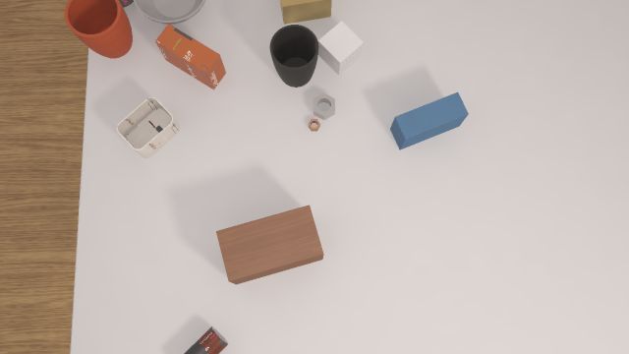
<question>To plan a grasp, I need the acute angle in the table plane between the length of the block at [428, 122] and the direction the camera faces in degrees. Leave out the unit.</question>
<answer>67</answer>
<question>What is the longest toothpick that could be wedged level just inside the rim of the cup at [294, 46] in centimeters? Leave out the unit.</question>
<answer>6</answer>
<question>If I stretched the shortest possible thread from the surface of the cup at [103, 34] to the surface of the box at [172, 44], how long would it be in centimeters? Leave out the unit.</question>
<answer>5</answer>
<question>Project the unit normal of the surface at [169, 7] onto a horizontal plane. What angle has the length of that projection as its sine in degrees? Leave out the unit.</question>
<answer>0</answer>
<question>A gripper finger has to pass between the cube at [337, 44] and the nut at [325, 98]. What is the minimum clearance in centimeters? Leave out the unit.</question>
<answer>4</answer>
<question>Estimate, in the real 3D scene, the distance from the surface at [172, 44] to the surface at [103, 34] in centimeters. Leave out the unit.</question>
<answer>9</answer>
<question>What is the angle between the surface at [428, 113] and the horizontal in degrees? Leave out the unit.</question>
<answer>0</answer>
